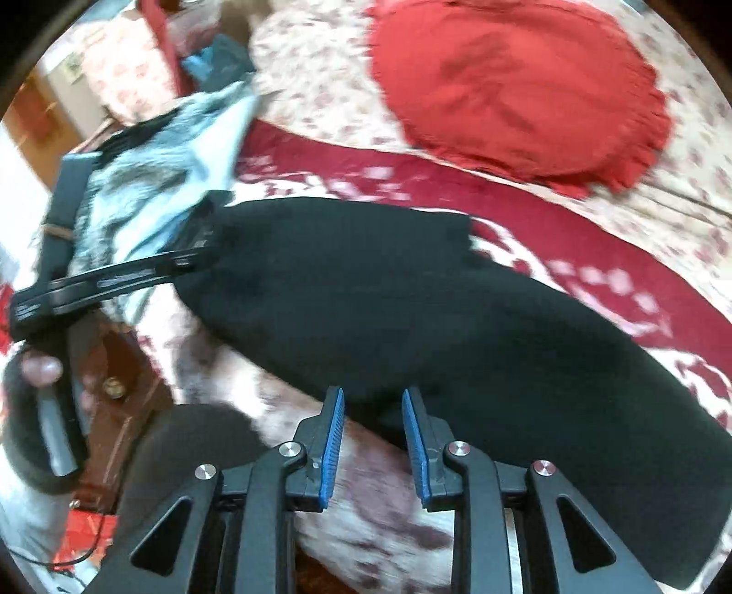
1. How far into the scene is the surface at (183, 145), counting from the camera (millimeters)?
338
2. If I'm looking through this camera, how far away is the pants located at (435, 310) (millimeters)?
155
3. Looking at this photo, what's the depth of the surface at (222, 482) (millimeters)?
63
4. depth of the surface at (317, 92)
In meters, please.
0.450
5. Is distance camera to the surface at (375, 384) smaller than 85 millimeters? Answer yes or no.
no
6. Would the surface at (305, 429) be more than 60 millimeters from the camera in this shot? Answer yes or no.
yes
